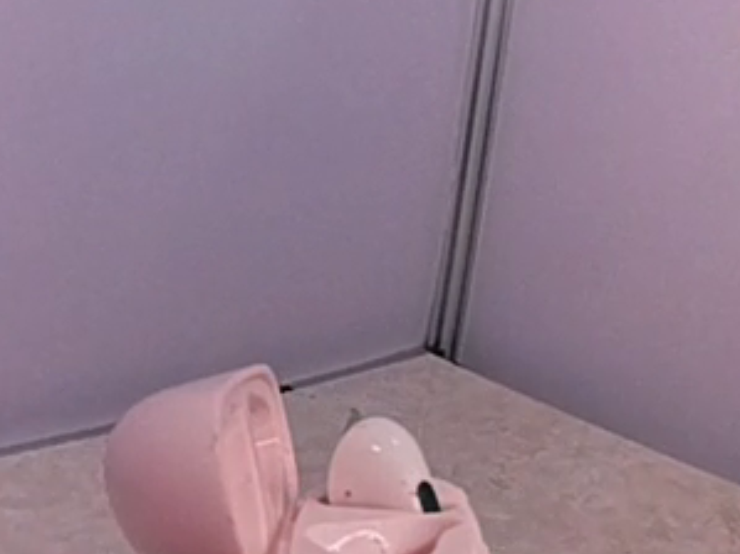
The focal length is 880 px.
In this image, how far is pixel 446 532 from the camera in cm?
8.4

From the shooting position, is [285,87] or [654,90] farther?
[654,90]

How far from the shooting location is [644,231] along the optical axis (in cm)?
88.0

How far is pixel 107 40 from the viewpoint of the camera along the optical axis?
0.65 m

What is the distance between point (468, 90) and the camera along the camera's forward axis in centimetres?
98.5

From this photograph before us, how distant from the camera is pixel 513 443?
0.81 metres

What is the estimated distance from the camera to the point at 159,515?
0.278 ft

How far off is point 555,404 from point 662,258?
0.715 feet

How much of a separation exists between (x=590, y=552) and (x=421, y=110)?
0.51 m

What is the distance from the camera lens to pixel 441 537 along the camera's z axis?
8.3 cm

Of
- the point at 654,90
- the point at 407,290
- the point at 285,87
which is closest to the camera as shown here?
the point at 285,87

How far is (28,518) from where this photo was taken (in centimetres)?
57.4

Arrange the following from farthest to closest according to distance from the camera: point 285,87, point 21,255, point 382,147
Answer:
point 382,147 → point 285,87 → point 21,255

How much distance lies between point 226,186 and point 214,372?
184 millimetres

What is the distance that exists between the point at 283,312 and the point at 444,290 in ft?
0.82

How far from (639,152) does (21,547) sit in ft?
2.24

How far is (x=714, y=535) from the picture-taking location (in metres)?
0.66

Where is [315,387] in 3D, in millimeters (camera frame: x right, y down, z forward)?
(-54, 111, 875)

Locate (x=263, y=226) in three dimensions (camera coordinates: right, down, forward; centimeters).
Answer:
(-10.1, -4.8, 82.7)

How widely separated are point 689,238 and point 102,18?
0.59 meters

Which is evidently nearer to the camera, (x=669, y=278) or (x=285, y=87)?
(x=285, y=87)

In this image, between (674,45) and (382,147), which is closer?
(674,45)

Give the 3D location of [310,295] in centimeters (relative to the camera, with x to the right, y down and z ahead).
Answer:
(-6.1, 1.9, 90.1)
